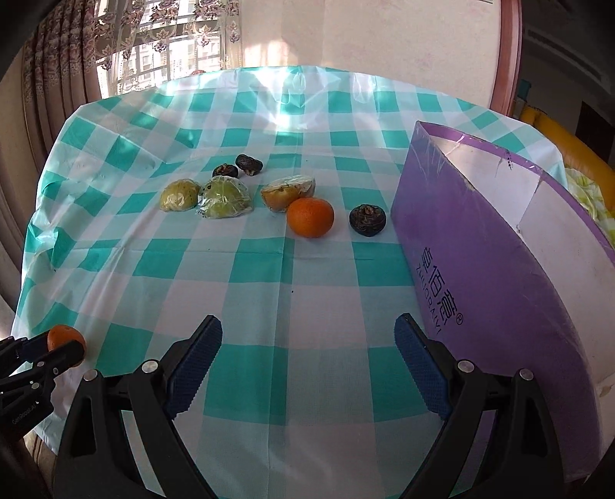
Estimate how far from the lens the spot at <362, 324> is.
17.5 cm

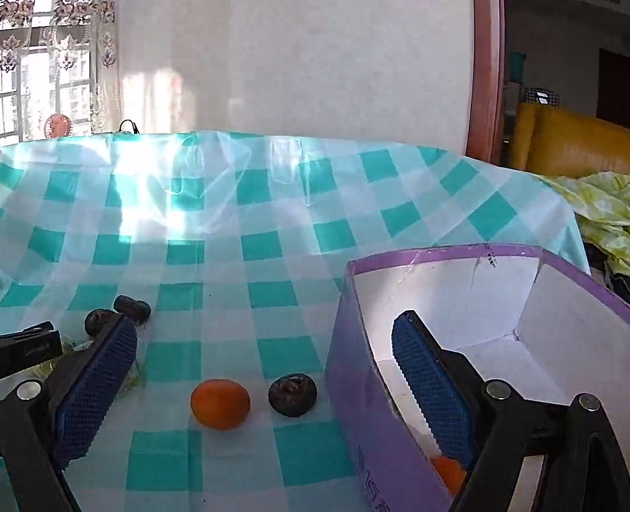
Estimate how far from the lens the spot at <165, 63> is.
87.2 cm

